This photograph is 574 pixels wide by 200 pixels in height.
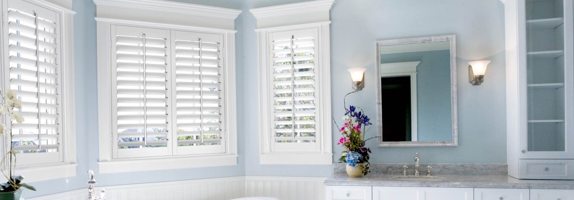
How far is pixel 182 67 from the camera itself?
163 inches

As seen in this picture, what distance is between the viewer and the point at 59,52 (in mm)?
3472

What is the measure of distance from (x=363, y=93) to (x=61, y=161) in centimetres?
280

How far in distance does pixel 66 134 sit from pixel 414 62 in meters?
3.20

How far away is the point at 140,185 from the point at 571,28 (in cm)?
402

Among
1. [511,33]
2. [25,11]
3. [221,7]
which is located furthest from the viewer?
[221,7]

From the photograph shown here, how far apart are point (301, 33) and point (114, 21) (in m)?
1.84

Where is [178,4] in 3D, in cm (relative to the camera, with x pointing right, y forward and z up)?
(-109, 415, 96)

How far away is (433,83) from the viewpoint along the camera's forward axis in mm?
3940

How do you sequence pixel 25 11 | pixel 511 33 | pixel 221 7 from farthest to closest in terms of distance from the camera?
pixel 221 7, pixel 511 33, pixel 25 11

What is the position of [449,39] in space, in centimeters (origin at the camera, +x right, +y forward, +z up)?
(153, 394, 57)

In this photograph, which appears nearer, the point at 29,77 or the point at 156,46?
the point at 29,77

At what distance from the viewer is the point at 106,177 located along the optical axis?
3805 millimetres

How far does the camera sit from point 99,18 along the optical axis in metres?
3.81

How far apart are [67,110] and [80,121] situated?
0.62ft

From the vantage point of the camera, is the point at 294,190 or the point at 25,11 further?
the point at 294,190

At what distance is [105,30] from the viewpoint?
12.6 ft

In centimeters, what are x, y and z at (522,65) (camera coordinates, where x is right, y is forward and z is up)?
(200, 355, 29)

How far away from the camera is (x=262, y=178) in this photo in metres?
4.43

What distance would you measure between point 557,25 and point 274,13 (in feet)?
8.47

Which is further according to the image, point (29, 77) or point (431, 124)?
point (431, 124)

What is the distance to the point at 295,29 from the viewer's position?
4.34 m

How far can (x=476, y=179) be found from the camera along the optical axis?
358 cm
